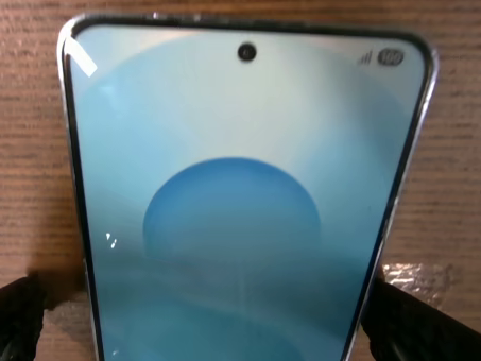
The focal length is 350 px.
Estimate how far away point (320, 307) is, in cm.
9.1
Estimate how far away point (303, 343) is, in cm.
9.6
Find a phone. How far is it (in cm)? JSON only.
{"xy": [244, 121], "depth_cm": 7.2}
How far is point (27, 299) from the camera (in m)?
0.087
